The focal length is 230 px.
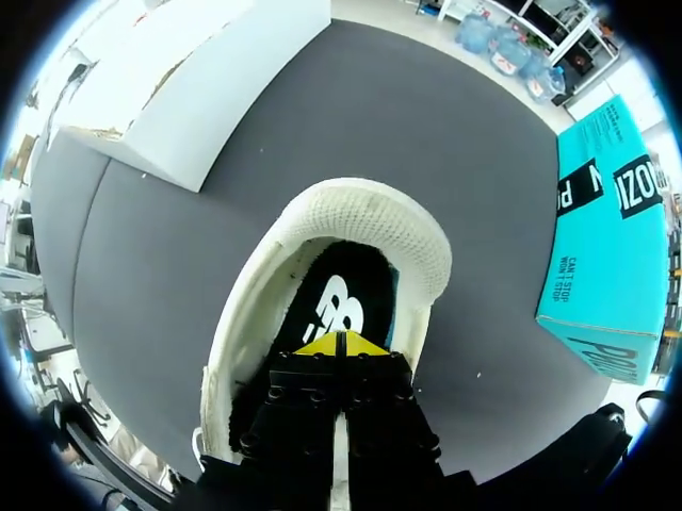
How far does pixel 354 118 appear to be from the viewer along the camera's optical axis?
175mm

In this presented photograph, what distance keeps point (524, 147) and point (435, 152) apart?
14.0 cm

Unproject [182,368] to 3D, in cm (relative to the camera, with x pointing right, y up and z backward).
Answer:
(-15.0, -11.0, -15.0)

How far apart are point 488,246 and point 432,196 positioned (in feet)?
0.224

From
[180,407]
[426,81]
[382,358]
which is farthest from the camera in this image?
[426,81]

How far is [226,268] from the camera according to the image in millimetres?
160

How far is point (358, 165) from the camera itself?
0.559 ft

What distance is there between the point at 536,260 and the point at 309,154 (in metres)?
0.243

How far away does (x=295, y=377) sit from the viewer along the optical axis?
0.234 ft

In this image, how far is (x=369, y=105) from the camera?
17.7 cm

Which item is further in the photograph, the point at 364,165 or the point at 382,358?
the point at 364,165

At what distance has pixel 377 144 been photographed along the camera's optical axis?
0.173m

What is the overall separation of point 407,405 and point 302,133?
19.7 centimetres

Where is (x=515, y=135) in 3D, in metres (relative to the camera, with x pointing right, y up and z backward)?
(0.204, 0.137, -0.183)

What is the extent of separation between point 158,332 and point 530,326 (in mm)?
370

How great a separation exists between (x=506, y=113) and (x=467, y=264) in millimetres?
210

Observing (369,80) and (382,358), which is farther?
(369,80)

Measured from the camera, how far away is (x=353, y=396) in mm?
66

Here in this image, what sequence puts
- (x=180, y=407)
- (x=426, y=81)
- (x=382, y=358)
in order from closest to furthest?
(x=382, y=358) < (x=180, y=407) < (x=426, y=81)

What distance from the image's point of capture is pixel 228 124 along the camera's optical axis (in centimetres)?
15.8

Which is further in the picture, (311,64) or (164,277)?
(311,64)

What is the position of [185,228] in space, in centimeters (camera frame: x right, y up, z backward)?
(-13.7, 2.0, -16.1)

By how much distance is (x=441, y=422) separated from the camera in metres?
0.153
